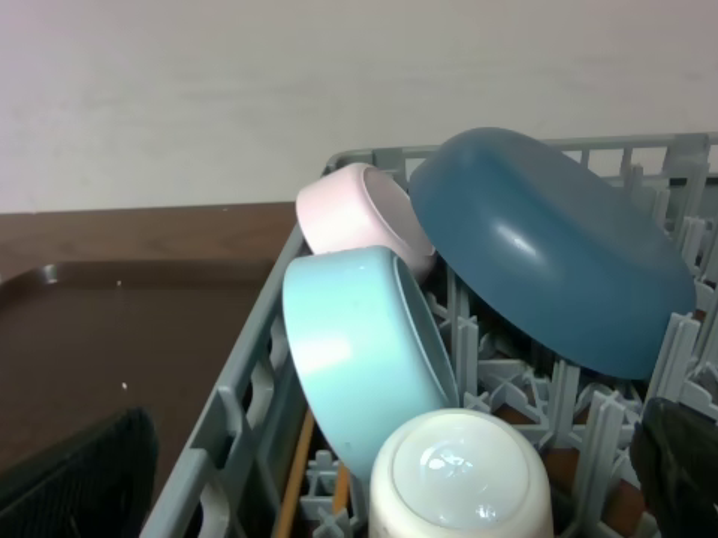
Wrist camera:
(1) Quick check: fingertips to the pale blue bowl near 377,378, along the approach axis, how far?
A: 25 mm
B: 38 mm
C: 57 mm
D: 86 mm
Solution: D
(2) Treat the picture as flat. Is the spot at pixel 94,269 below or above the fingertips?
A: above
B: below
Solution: A
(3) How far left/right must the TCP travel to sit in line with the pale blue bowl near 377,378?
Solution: Left: 4 mm.
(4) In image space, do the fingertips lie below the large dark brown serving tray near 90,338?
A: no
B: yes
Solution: B
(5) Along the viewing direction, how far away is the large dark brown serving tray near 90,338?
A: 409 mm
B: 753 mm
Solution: A
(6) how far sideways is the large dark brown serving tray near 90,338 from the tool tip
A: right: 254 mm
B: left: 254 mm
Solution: B
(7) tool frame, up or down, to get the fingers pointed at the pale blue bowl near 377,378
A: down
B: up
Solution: A
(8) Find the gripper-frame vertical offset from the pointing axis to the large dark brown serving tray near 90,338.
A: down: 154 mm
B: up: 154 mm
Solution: A
